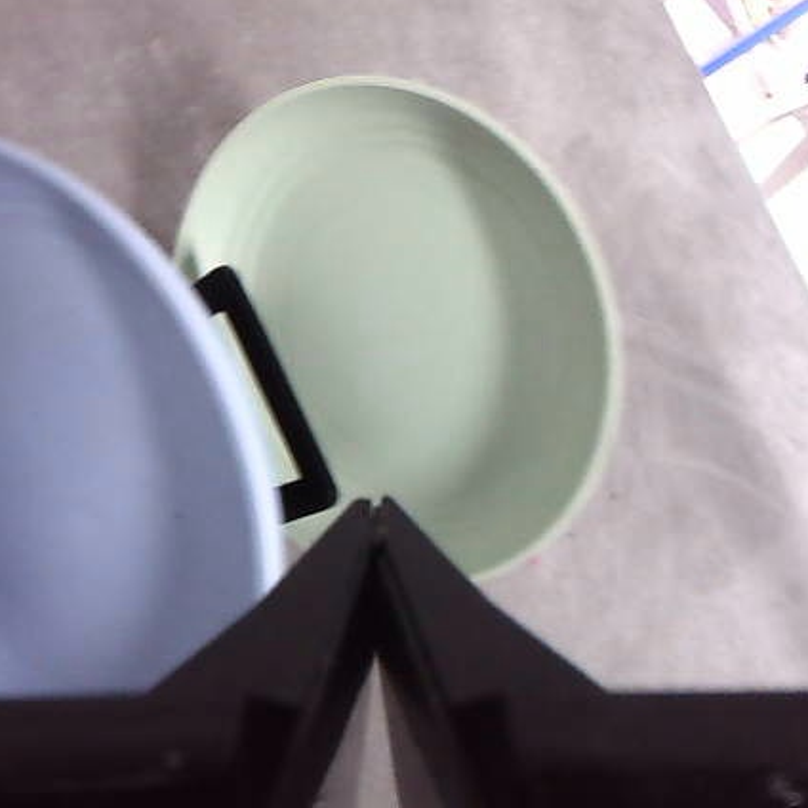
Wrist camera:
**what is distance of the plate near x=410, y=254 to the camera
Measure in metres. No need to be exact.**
About 0.34 m.

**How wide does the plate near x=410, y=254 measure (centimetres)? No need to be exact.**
19 cm

